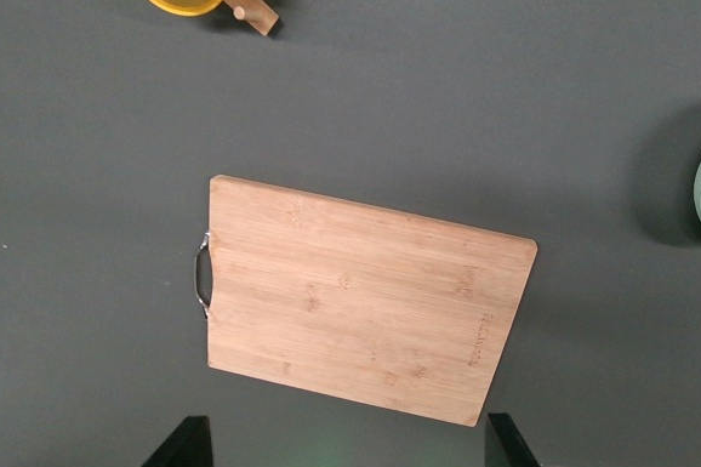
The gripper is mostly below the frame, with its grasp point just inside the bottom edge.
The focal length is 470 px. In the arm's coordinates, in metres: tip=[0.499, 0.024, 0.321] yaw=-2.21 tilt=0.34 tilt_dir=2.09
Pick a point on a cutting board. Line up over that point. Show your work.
Cutting board: at (352, 299)
Going straight down, the gripper lands at: (414, 200)
Offset right in the picture ≈ -0.065 m
Offset up in the picture ≈ -0.105 m
Picture right, in the arm's axes = (cos(yaw), sin(yaw)) = (cos(-2.21), sin(-2.21)) = (-0.597, -0.803)
Picture up, in the arm's axes = (-sin(yaw), cos(yaw)) = (0.803, -0.597)
Move = offset right · picture right + offset up · picture up = -0.065 · (-0.597, -0.803) + (-0.105) · (0.803, -0.597) = (-0.046, 0.115) m
Target = tip + move = (0.499, 0.024) + (-0.046, 0.115) = (0.453, 0.139) m
Distance to move = √((-0.046)² + 0.115²) = 0.124 m
Lined up before the move (within 0.02 m)? 0.124 ≥ 0.02, so no
